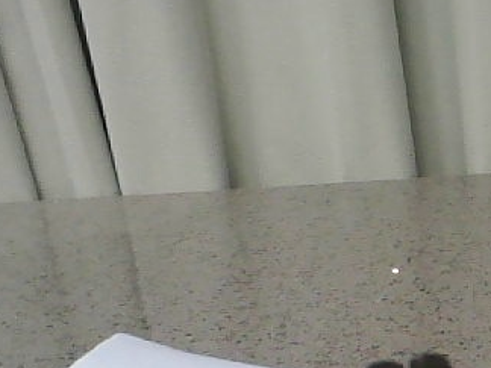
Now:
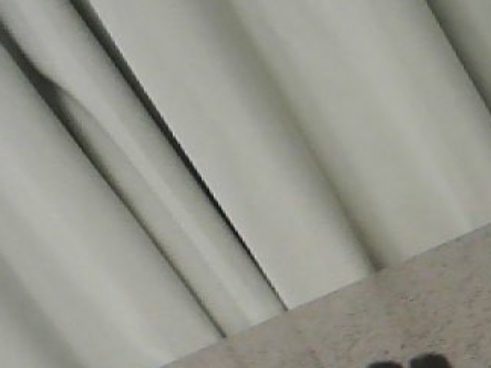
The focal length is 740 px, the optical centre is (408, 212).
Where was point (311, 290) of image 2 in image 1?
[155, 184]
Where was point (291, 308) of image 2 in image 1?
[126, 194]
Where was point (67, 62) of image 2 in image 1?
out of view
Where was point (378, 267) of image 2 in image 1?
[234, 185]
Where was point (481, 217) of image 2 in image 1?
[356, 172]
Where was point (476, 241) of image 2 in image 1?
[343, 191]
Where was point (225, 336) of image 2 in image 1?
[41, 198]
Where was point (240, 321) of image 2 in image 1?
[64, 190]
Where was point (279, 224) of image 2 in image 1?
[148, 101]
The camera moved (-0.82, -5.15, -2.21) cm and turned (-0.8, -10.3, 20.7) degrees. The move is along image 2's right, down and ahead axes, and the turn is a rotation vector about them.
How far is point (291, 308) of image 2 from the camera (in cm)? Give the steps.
In image 1: (126, 194)
Lens distortion: small
Without the rotation = (126, 194) rotated by (0.8, 10.3, -20.7) degrees = (277, 258)
Parallax in y = 258 - 308 = -50 px
Pixels from centre = 258 - 212 = 46 px
Depth = (focal length × move down - pixels from centre × move ahead) / parallax = (740 × (-5.15) - 46 × (-2.21)) / (-50) = (-3811 - (-101.66)) / (-50) = -3709.34 / (-50) = 74.2 cm
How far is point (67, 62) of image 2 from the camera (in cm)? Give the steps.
In image 1: out of view, so can't triangulate
Estimated depth ≈ 66.1 cm
